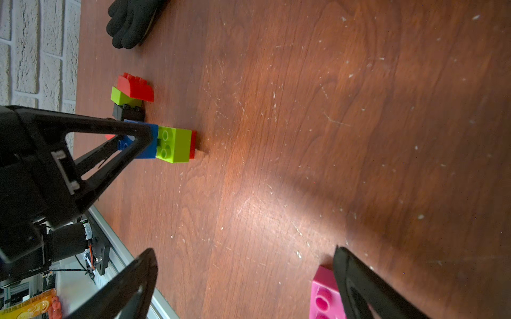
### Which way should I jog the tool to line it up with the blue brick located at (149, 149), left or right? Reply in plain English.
The blue brick located at (149, 149) lies to the gripper's left.

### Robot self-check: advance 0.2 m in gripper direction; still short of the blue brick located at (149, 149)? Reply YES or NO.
NO.

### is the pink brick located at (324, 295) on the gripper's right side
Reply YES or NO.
YES.

